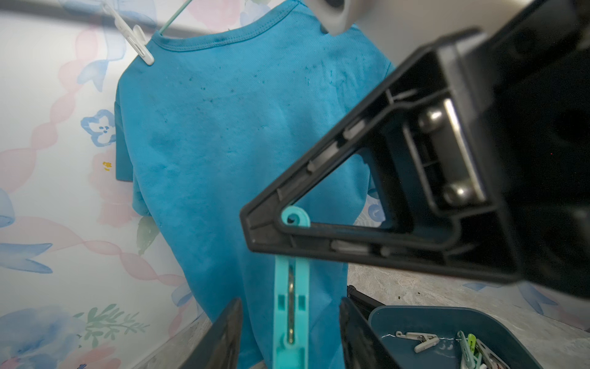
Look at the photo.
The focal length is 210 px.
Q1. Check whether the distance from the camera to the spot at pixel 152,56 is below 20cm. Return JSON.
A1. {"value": false}

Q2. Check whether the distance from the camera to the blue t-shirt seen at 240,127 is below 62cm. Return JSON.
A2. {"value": true}

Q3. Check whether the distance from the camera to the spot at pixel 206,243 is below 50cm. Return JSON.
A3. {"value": true}

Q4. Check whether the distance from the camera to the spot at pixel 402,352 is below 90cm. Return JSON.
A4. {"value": true}

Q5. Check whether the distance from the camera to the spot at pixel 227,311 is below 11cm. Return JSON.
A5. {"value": true}

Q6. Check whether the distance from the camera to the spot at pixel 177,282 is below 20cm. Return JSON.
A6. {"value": false}

